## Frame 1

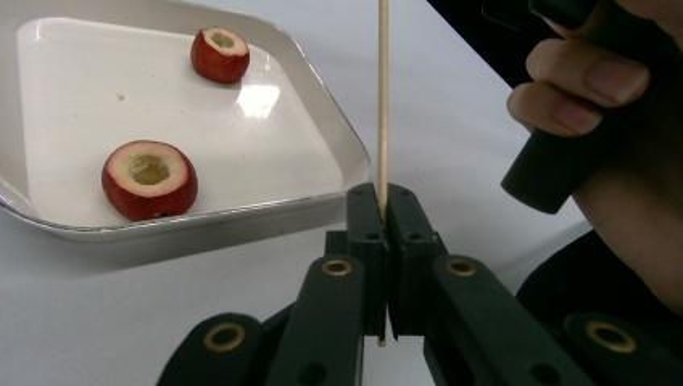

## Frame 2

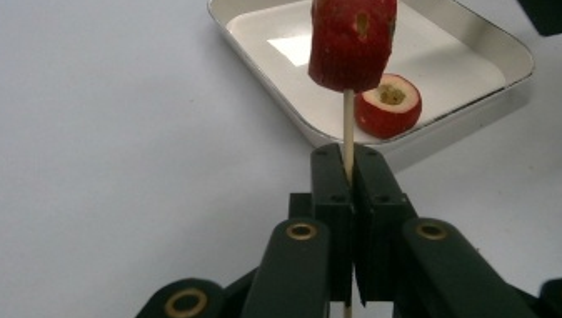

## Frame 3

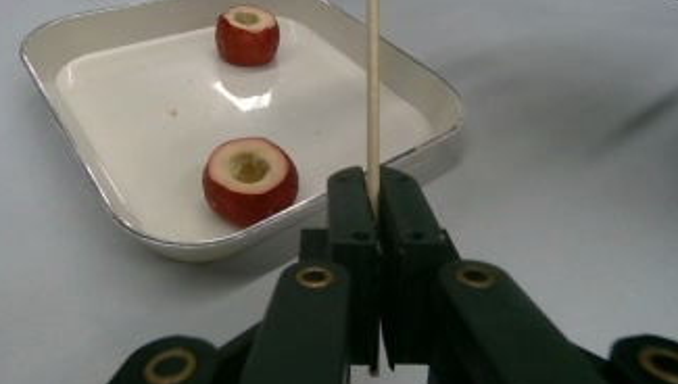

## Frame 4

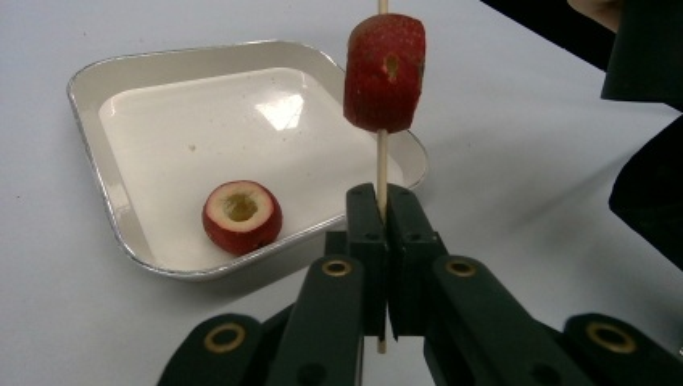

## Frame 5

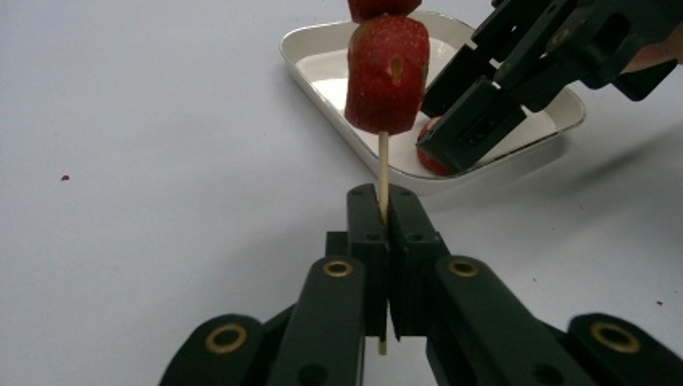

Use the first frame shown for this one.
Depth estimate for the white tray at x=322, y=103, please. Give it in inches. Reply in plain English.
The depth of the white tray at x=322, y=103 is 8.3 inches.

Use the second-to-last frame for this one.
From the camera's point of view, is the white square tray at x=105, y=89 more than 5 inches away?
yes

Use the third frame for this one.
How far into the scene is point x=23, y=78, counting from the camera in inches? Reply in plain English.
Point x=23, y=78 is at a depth of 7.6 inches.

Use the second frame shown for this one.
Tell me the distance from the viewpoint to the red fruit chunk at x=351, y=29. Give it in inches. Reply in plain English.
The z-distance from the camera to the red fruit chunk at x=351, y=29 is 2.8 inches.

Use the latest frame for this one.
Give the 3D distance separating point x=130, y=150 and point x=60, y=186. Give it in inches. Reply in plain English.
The actual distance between point x=130, y=150 and point x=60, y=186 is close to 1.3 inches.

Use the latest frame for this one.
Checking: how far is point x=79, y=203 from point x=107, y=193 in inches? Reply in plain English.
Taking depth into account, point x=79, y=203 and point x=107, y=193 are 0.4 inches apart.

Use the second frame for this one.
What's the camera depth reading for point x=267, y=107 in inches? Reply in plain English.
From where the picture was taken, point x=267, y=107 is about 7.2 inches away.

